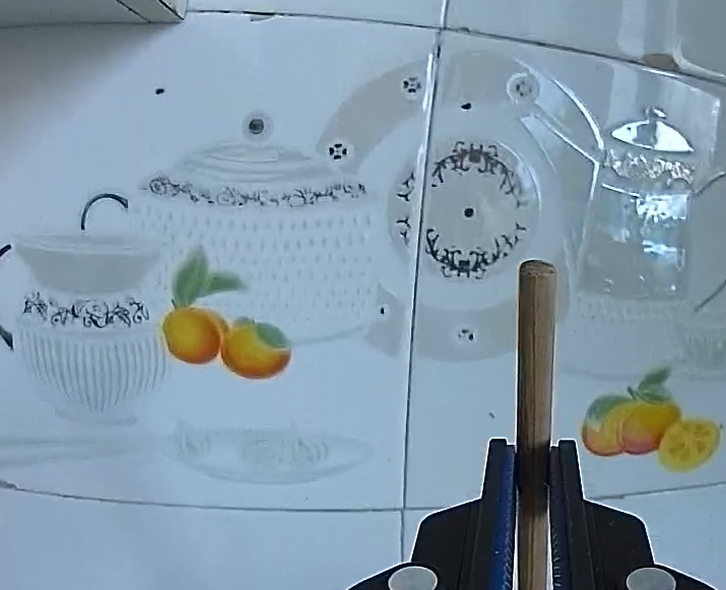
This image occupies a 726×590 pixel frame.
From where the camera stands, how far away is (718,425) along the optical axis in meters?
0.336

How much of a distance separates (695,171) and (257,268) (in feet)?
0.767

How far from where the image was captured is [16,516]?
1.057 ft

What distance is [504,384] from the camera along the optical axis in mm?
320

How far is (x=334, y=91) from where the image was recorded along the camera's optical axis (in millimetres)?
281

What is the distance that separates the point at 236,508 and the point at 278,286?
0.412 feet

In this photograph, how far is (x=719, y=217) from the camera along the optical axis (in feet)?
1.001

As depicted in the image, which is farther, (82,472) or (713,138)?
(82,472)

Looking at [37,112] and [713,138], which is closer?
[37,112]

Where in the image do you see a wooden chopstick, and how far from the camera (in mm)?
(532, 456), 115 mm

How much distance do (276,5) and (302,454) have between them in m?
0.221

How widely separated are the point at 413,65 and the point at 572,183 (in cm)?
9.8

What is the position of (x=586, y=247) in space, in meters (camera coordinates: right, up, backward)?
(0.113, 0.025, -0.305)

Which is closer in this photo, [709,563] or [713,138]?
[713,138]

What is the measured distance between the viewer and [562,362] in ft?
1.046

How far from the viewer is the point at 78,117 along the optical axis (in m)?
0.276

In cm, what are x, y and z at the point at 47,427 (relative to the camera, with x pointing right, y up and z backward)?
(-17.9, -6.9, -31.0)

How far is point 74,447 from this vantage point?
31.4cm
